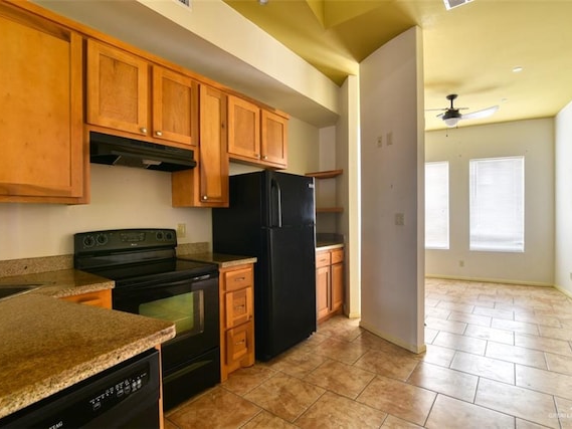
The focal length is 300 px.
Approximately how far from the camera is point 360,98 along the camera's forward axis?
351cm

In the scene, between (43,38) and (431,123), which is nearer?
(43,38)

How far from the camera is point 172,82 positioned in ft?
7.42

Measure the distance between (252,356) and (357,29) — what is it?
3122 mm

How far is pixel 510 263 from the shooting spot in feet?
17.9

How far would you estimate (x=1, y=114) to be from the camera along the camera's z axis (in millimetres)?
1491

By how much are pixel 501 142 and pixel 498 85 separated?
1.85 metres

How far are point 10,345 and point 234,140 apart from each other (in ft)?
7.41

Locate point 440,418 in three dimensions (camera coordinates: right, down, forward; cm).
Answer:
(97, 128, 190)

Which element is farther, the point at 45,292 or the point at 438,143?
the point at 438,143

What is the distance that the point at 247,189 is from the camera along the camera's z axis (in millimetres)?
2666

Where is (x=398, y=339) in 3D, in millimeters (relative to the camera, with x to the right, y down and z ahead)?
(1108, 1228, 2967)

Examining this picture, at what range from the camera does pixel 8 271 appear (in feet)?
5.79

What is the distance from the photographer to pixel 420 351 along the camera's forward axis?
2.81 m

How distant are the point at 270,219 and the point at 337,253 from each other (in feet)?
4.79

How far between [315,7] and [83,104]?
78.5 inches

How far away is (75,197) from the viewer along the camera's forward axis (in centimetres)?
178

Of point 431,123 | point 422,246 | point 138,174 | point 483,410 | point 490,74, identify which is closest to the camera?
point 483,410

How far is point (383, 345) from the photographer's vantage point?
9.77 ft

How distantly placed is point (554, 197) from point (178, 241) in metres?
6.08

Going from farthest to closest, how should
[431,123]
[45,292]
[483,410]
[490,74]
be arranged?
1. [431,123]
2. [490,74]
3. [483,410]
4. [45,292]

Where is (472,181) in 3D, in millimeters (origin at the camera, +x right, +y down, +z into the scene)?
(3512, -622, 5667)

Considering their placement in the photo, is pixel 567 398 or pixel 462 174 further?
pixel 462 174
